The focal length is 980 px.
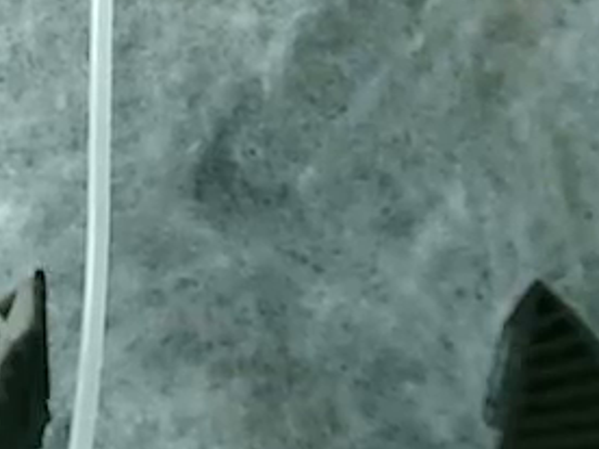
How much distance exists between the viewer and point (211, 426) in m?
0.131

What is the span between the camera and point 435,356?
0.130m

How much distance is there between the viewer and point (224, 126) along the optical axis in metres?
0.130

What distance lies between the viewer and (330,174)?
0.130m

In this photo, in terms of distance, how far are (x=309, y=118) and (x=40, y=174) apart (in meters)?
0.037

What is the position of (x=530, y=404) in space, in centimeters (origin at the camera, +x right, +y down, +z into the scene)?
(2.4, 1.9, 10.7)

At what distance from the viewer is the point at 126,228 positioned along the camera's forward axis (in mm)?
130

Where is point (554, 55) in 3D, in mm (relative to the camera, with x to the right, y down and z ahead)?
(32, -22, 131)

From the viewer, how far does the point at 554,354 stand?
115mm

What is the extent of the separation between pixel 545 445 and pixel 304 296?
0.039 metres

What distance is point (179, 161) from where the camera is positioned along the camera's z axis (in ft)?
0.427

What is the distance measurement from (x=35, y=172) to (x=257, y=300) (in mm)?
35

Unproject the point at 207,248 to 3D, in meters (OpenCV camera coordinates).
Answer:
(-0.012, 0.003, 0.130)

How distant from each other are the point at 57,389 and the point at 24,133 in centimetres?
3.5

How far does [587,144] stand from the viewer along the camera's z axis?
0.131 metres

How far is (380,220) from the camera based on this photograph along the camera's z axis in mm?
130

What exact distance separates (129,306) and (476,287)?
0.148 feet

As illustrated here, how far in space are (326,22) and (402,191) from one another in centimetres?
2.4
